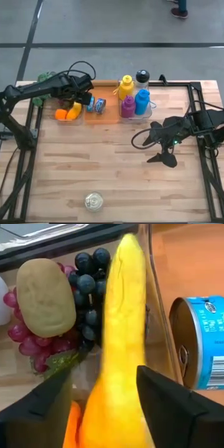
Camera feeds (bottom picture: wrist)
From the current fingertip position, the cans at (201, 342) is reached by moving 7.2cm to the right, 0.3cm up and 3.8cm forward.
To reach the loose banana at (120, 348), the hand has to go right.
